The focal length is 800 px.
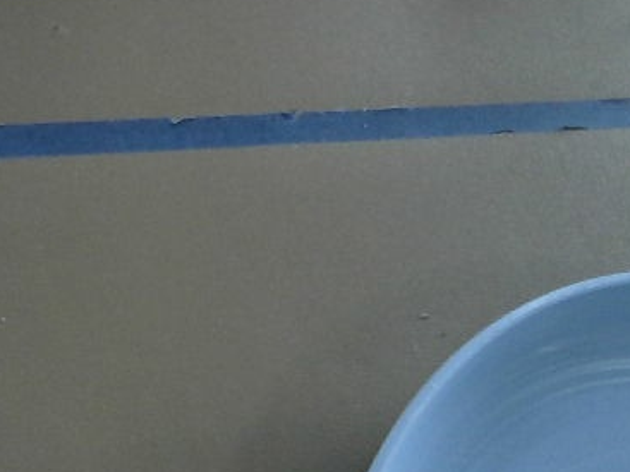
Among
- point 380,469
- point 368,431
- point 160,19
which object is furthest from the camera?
point 160,19

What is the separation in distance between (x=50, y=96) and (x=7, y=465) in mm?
96

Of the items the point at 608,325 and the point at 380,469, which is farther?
the point at 608,325

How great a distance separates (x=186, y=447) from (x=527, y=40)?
0.16m

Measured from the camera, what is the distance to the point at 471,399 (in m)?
0.19

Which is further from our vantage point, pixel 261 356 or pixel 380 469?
pixel 261 356

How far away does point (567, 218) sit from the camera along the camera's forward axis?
0.24m

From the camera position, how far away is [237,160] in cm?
21.8

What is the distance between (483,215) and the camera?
230 mm

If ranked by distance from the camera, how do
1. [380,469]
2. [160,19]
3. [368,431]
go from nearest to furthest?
[380,469], [368,431], [160,19]

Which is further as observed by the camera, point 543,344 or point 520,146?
point 520,146

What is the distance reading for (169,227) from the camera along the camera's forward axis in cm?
20.6

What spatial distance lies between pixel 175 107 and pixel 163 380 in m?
0.08

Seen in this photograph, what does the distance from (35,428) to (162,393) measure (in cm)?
3.0

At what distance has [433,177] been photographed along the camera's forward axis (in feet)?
0.76

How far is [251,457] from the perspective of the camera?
19.0cm

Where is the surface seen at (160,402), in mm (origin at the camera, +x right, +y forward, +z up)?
(-37, 189, -40)

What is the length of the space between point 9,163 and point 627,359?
16.5 cm

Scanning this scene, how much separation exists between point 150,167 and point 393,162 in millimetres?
68

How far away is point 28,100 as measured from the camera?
20.9cm

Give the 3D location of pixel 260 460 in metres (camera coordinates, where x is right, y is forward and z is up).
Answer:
(-0.013, 0.190, -0.054)

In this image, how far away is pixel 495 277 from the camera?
223 millimetres

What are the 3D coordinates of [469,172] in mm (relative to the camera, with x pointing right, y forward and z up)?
(44, 234, 18)
